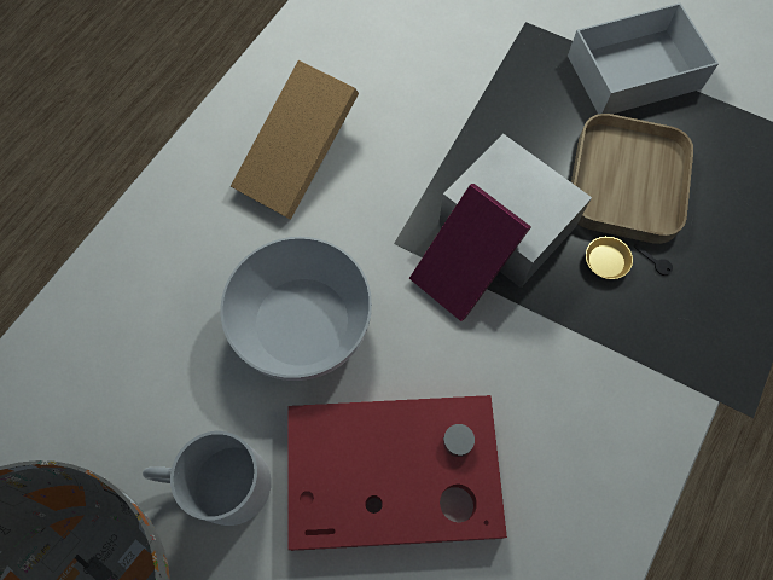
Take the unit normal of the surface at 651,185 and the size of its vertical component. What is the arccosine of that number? Approx. 0 degrees
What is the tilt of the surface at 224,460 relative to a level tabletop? Approx. 0 degrees
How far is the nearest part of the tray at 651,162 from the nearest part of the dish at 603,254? Approx. 11 mm
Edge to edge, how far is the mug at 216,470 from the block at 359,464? Approx. 21 mm
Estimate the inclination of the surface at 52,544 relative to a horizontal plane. Approx. 0 degrees
